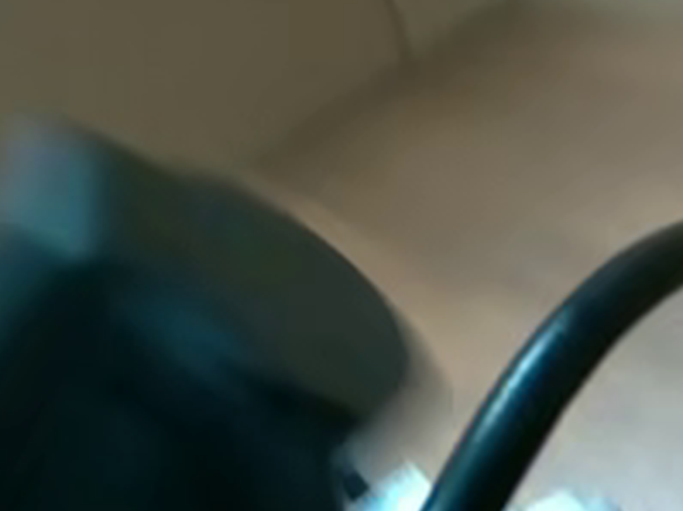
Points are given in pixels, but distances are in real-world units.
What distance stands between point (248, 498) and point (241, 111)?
0.712 metres

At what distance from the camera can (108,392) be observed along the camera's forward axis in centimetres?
15.1

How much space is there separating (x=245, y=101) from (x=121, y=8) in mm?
118

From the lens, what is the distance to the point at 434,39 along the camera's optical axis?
90.6 centimetres

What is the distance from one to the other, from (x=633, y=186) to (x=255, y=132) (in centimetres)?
31.8

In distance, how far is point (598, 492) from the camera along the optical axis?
485 mm

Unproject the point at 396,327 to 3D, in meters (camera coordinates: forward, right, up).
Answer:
(0.174, 0.008, -0.011)

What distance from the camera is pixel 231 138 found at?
85.5 centimetres

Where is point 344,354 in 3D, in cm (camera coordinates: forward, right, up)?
(15.3, 0.0, -1.4)

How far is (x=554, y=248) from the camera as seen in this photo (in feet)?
2.088

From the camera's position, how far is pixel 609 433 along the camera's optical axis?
509 mm

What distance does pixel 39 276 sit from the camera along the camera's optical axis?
0.144 m

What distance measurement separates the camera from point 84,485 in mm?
155

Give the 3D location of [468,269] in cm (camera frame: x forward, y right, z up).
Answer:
(65.1, 7.2, -0.8)

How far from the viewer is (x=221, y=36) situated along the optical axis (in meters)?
0.826
